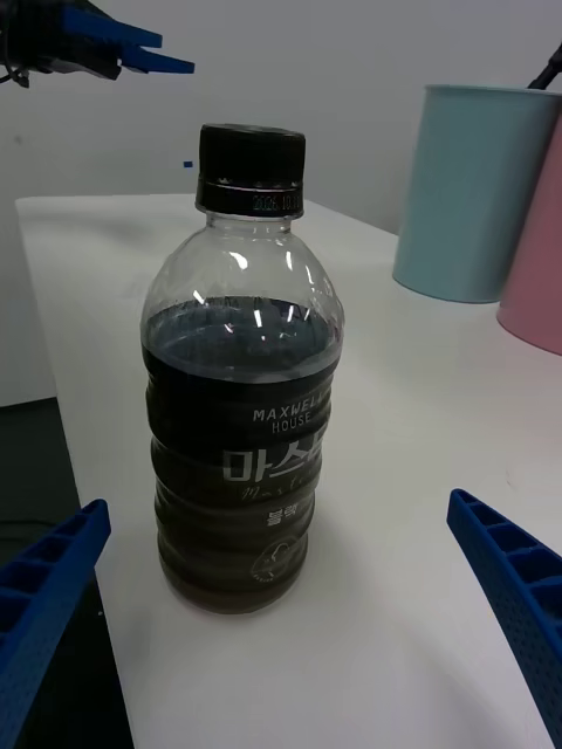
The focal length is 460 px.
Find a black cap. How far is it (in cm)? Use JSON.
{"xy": [251, 156], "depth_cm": 11.6}
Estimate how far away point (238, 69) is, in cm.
141.3
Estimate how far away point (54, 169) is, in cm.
132.8
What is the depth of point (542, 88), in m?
0.971
